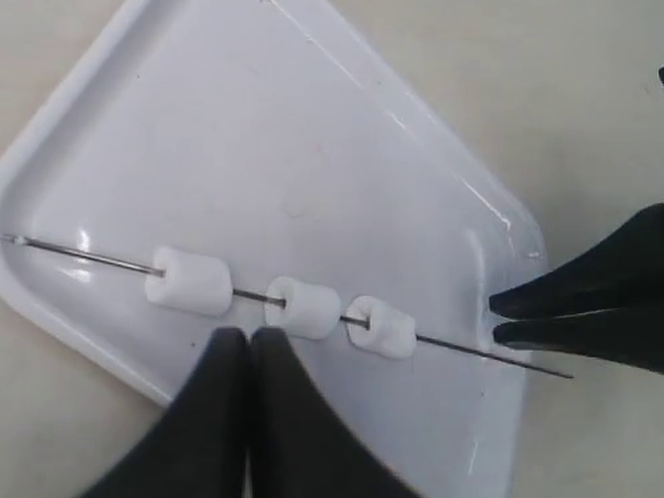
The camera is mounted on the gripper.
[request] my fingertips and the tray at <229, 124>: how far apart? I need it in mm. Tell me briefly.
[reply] I estimate 155 mm.
